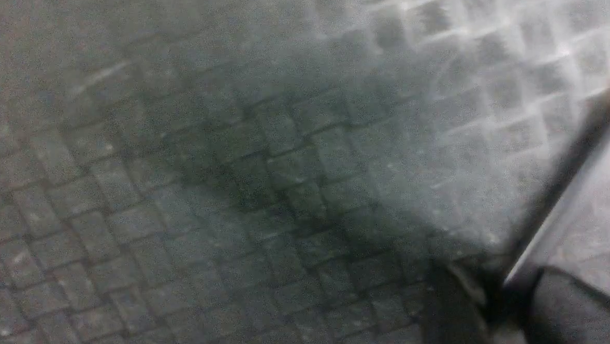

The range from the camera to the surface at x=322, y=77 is 114 millimeters.
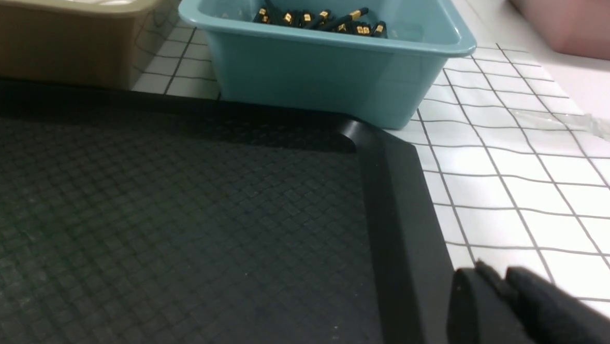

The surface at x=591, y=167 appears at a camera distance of 405 millimeters.
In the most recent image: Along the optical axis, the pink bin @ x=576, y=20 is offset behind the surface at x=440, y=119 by 142 millimeters.
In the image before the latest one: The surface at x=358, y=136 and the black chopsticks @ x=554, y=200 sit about 53 millimeters from each other.
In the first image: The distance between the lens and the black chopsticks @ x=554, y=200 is 118 millimeters.
